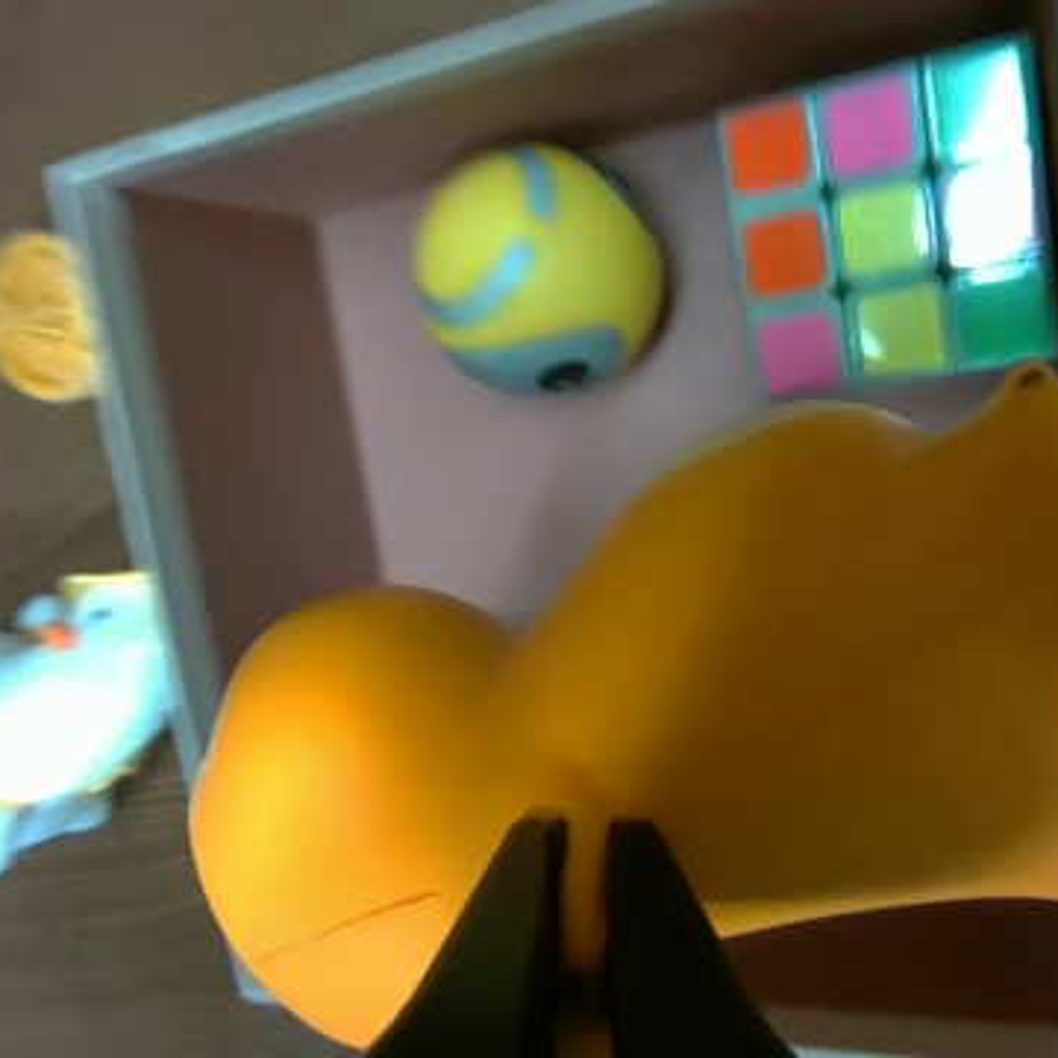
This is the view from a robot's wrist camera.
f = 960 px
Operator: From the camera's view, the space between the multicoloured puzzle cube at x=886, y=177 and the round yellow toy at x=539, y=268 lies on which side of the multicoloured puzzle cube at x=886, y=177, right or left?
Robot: left
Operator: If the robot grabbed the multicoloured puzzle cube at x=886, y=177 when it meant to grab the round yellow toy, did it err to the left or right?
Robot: right
